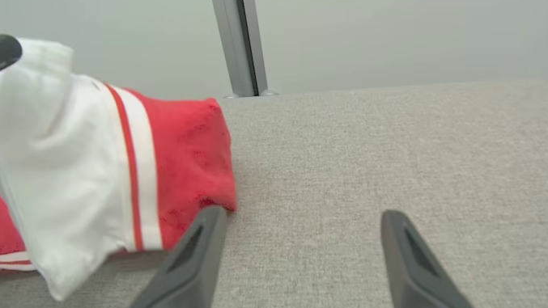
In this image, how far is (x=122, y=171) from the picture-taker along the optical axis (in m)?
0.194

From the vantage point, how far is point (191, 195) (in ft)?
0.681

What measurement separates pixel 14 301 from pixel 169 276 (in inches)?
6.98

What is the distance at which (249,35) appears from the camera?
2.234ft

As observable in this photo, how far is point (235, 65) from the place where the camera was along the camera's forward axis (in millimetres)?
704

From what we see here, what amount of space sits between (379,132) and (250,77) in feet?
1.461

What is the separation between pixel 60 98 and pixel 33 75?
1.3 centimetres

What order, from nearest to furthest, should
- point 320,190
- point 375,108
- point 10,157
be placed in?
point 10,157
point 320,190
point 375,108

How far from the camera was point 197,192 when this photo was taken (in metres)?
0.209

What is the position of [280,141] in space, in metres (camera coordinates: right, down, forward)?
(0.005, -0.010, 0.315)

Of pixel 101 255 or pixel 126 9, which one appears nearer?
pixel 101 255

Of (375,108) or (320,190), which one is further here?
(375,108)

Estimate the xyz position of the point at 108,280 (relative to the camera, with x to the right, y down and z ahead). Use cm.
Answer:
(-8.8, 6.7, 21.1)

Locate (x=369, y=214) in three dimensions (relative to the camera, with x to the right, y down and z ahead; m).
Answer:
(0.056, 0.036, 0.228)

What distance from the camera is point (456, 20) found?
61.2 cm

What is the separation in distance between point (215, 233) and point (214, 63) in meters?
0.634

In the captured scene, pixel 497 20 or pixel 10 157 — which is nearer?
pixel 10 157

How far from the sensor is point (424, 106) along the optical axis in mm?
349

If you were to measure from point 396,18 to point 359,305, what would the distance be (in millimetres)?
551

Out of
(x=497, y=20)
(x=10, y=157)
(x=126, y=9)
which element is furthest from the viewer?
(x=126, y=9)

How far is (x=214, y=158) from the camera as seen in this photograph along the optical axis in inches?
8.80

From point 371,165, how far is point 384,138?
40 mm

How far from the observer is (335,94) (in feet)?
1.331
